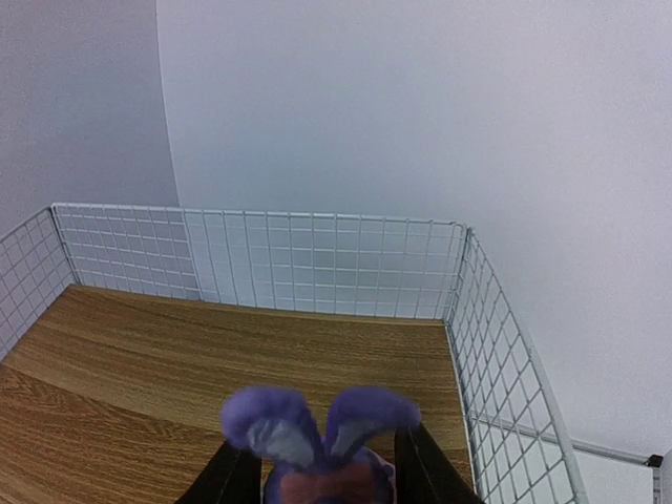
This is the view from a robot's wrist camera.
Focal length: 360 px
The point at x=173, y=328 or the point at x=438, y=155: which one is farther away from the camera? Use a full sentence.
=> Of the two, the point at x=173, y=328 and the point at x=438, y=155, the farther is the point at x=438, y=155.
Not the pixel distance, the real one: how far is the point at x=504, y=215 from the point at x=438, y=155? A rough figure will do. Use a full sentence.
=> The actual distance between the point at x=504, y=215 and the point at x=438, y=155 is close to 0.12m.
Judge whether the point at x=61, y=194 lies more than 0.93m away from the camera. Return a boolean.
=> False
